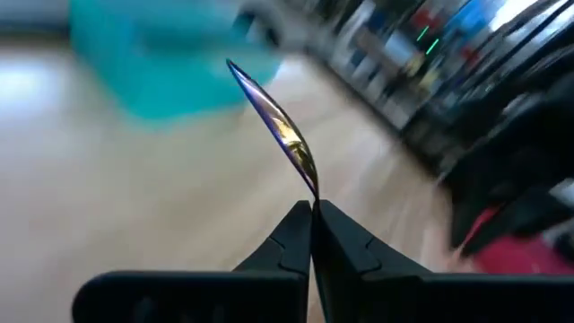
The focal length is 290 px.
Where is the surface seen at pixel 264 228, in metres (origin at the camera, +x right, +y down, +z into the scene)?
(-0.021, 0.055, 0.247)

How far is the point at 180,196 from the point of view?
0.722 feet

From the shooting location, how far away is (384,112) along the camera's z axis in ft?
2.190

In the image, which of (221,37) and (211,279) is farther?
(221,37)

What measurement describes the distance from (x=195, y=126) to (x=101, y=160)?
0.312ft

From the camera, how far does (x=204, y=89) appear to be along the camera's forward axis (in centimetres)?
27.2

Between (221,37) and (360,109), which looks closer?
(221,37)

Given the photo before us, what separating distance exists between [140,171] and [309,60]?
50.6 centimetres

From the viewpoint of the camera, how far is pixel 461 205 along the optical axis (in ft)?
0.704

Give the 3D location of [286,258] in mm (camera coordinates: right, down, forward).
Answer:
(-1, 21, 63)

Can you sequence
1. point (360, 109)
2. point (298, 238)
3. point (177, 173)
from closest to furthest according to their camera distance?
point (298, 238)
point (177, 173)
point (360, 109)

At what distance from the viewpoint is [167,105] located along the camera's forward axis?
250mm

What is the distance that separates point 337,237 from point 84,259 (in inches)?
6.04

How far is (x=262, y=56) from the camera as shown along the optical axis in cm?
35.7

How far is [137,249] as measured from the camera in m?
0.177

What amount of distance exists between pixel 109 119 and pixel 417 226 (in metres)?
0.392

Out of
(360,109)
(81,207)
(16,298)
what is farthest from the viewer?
(360,109)

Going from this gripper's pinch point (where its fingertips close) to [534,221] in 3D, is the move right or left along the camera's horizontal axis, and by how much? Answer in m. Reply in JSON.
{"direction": "right", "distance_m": 0.163}

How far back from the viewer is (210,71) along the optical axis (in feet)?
0.831

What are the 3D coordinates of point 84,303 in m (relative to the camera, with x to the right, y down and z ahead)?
(-0.024, 0.017, 0.034)

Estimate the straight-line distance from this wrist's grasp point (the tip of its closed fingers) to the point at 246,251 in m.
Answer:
0.128

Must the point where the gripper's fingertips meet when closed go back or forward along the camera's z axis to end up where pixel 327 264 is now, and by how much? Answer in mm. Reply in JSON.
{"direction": "back", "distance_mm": 28}

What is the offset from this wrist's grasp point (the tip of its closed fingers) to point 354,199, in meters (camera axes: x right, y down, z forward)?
(0.072, 0.025, 0.253)

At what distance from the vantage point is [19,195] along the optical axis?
0.159 meters

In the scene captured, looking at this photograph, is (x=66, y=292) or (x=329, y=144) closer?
(x=66, y=292)

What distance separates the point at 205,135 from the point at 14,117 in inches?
5.33

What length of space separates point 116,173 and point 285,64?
39.8 cm
